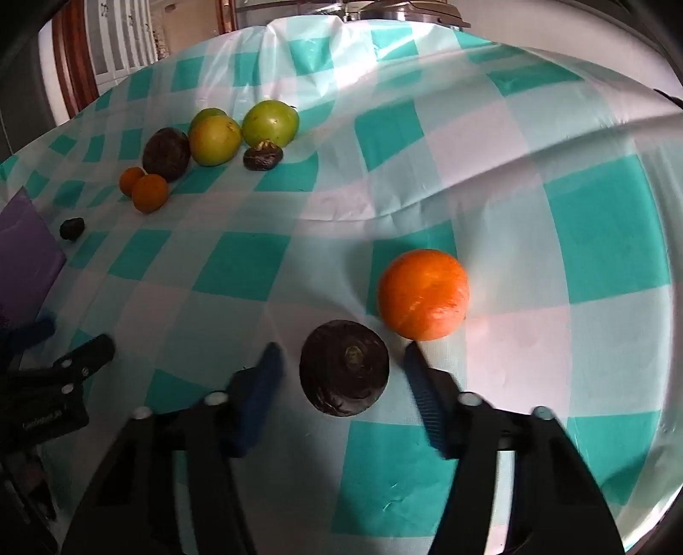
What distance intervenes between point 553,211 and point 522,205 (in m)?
0.02

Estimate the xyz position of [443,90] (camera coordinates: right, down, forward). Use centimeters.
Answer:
(7.0, -13.5, 13.7)

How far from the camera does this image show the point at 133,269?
0.510 ft

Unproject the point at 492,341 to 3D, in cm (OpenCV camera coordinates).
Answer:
(7.3, 2.8, 11.2)

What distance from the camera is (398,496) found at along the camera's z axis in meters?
0.08

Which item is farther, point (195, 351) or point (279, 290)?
point (279, 290)

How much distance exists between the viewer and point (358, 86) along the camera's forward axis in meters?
0.24

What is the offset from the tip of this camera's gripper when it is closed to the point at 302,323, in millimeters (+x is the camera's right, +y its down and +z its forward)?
(-22, -17, 1)

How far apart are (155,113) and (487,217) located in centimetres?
45.4

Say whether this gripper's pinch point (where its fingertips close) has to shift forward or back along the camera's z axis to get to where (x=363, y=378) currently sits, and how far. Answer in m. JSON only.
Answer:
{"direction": "back", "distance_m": 0.030}

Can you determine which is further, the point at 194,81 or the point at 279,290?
the point at 194,81

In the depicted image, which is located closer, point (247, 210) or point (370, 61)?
point (247, 210)

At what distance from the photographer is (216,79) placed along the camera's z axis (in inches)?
9.90

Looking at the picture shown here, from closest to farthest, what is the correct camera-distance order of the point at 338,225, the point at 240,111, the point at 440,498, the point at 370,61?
the point at 440,498
the point at 338,225
the point at 370,61
the point at 240,111

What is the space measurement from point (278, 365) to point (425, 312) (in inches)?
2.58

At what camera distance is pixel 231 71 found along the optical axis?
249 mm

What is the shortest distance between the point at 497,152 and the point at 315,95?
0.26 meters

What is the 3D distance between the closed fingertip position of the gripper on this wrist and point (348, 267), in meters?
0.05

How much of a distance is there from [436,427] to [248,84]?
1.320ft

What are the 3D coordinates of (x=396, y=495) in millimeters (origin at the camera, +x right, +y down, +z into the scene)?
(22, 88, 82)

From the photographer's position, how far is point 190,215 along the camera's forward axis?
0.19m

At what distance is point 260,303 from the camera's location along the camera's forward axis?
13.8 centimetres

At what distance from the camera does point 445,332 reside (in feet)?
0.37

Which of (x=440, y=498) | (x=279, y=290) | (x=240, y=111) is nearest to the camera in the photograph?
(x=440, y=498)

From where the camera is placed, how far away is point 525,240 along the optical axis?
0.10 m

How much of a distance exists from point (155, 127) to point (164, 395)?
397 millimetres

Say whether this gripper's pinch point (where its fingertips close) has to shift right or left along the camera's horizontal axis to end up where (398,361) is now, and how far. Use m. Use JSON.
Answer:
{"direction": "right", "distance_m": 0.025}
